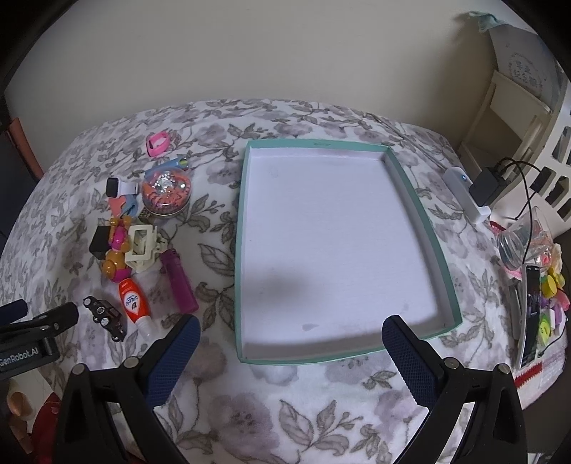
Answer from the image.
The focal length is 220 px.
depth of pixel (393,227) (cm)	26.3
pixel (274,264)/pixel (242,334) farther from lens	pixel (274,264)
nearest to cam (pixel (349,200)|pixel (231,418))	pixel (231,418)
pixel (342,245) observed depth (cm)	24.6
